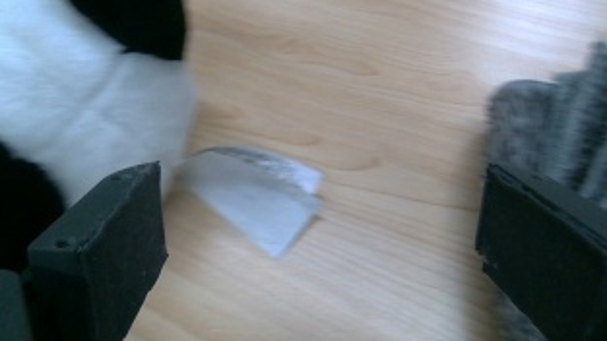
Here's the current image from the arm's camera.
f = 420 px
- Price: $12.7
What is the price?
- $12.7
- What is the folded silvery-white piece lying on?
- A light wood surface
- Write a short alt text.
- Gripper jaws over a wooden surface with soft items and a small folded piece.
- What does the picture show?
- A blurry close view of a light wood surface with a folded silvery-white piece, a black and white soft item on the left, a grey fuzzy item on the right, and dark gripper jaws at the edges.
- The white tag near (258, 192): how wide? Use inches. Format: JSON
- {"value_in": 1.7}
